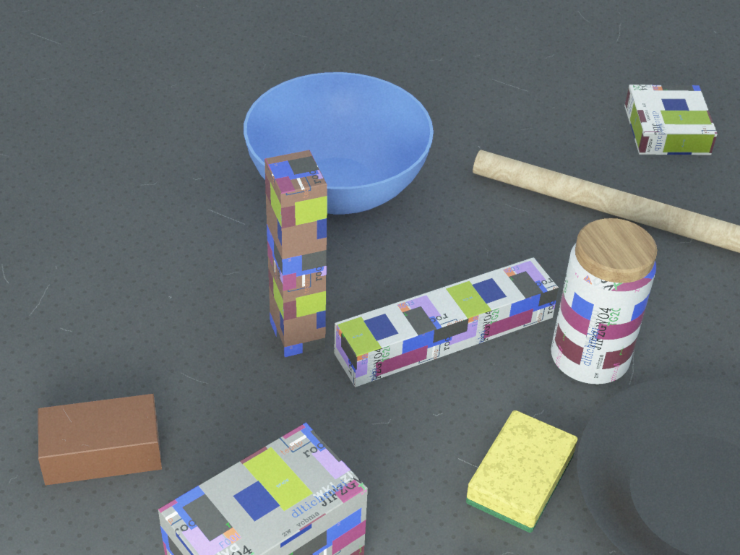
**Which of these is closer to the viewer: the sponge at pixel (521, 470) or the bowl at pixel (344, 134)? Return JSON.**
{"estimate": "sponge"}

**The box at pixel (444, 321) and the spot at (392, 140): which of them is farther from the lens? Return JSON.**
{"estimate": "spot at (392, 140)"}

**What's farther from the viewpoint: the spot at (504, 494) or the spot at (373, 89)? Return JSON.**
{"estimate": "spot at (373, 89)"}

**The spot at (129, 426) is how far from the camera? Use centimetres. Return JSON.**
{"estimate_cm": 96.1}

